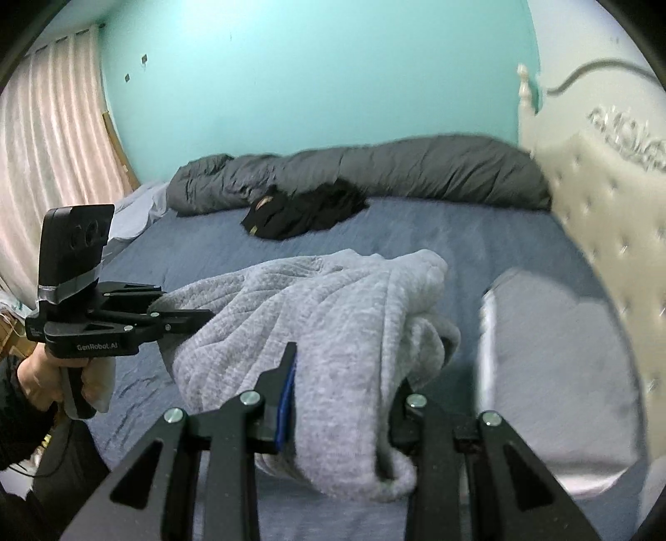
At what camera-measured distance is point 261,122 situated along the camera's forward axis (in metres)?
1.134

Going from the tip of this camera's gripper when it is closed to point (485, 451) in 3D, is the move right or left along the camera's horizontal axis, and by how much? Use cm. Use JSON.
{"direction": "right", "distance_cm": 4.3}

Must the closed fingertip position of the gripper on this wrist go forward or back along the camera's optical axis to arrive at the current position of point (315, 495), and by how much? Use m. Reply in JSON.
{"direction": "forward", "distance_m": 0.140}

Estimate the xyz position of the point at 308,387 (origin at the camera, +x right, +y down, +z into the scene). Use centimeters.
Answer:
(-0.8, 3.5, 8.4)

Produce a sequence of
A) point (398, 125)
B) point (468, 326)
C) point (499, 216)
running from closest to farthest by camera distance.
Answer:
point (468, 326)
point (499, 216)
point (398, 125)

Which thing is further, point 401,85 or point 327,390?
point 401,85

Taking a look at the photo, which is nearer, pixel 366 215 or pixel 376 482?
pixel 376 482

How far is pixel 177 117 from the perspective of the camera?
3.890 feet

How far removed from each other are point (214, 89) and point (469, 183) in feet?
4.633

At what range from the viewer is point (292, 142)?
3.854 feet

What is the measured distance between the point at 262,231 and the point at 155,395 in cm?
60.9

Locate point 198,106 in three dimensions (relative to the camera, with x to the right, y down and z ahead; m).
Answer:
(-0.807, -1.085, 1.121)

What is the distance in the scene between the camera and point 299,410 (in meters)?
0.080

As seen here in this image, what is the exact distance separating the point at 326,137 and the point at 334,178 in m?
0.386

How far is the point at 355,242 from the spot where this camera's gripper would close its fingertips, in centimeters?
62.3

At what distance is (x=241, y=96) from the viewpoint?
41.37 inches

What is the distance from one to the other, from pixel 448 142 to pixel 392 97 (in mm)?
369

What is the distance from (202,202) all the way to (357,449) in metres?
1.277

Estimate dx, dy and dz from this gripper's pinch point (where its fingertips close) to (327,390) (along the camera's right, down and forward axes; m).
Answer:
(-0.003, -0.002, -0.048)

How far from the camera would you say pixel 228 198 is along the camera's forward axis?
103.4 centimetres

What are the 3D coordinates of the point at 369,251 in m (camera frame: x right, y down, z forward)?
(0.101, -0.093, 0.683)

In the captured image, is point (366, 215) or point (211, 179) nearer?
point (366, 215)

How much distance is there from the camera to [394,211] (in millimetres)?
827

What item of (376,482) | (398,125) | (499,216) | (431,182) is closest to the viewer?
(376,482)

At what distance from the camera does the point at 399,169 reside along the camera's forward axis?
82.7 cm

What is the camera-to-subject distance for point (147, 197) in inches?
50.23

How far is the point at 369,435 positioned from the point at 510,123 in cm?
135.4
